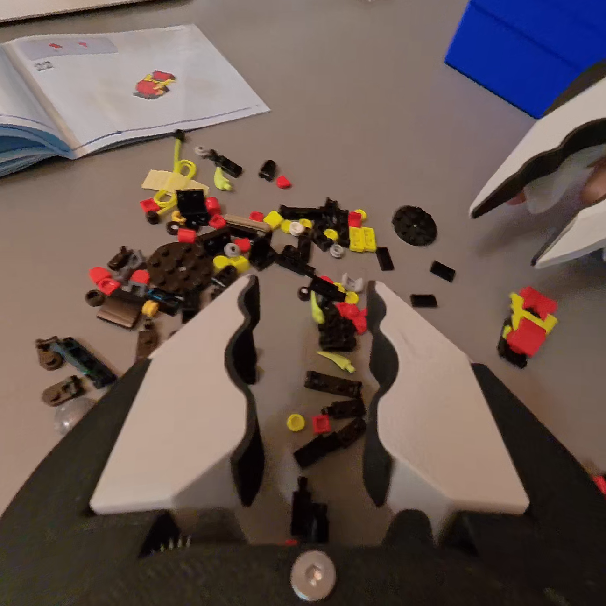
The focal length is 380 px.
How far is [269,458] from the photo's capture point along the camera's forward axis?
0.165m

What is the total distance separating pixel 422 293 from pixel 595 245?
0.089 m

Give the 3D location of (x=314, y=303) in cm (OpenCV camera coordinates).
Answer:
(0.7, 0.1, 20.3)

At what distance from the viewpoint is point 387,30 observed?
14.94 inches

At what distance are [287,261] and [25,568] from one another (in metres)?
0.175

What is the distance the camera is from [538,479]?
0.063 meters

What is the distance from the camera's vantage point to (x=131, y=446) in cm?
7.2

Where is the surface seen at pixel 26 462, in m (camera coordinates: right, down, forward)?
(-0.105, 0.062, 0.147)

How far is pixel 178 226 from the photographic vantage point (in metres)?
0.210

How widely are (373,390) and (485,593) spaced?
147mm

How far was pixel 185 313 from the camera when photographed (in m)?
0.185

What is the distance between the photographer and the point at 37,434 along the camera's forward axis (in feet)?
0.498

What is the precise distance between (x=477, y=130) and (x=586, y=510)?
0.348 metres

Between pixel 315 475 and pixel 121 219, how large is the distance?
0.165 m

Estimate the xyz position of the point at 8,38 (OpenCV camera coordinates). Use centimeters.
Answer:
(-18.5, -16.5, 25.5)

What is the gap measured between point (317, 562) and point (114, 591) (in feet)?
0.087

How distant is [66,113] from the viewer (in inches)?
9.11

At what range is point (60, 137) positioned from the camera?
20.9 cm
